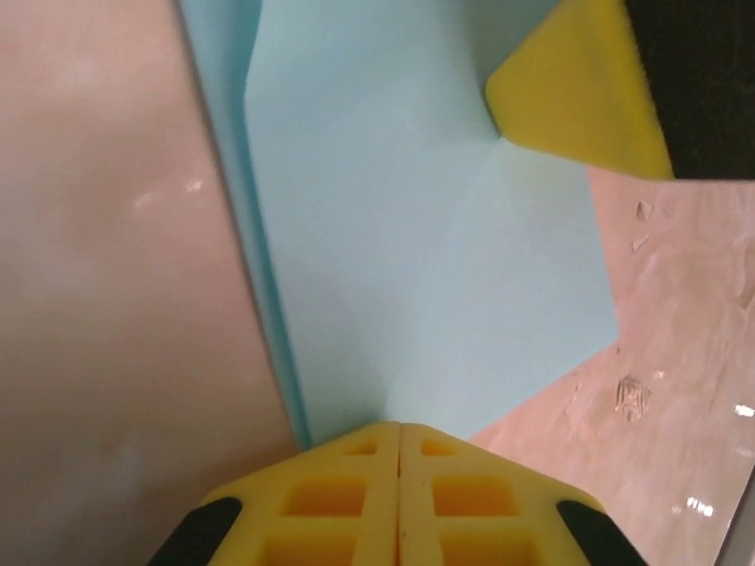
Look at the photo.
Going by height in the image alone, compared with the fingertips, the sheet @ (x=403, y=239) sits higher.
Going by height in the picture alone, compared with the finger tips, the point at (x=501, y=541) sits lower.
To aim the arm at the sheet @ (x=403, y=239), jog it 0.1 centimetres to the right and 3.4 centimetres up.
